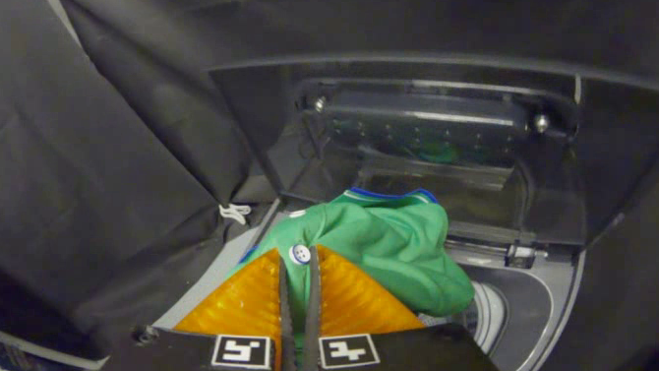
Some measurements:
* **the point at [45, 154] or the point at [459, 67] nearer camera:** the point at [459, 67]
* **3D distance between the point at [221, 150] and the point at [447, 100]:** 0.99 m
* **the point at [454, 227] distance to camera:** 0.30 m
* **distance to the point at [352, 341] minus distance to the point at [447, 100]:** -0.10 m
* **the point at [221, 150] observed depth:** 1.05 m
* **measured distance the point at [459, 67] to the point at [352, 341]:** 0.16 m
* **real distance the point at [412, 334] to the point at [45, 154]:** 1.09 m
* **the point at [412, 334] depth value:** 0.08 m
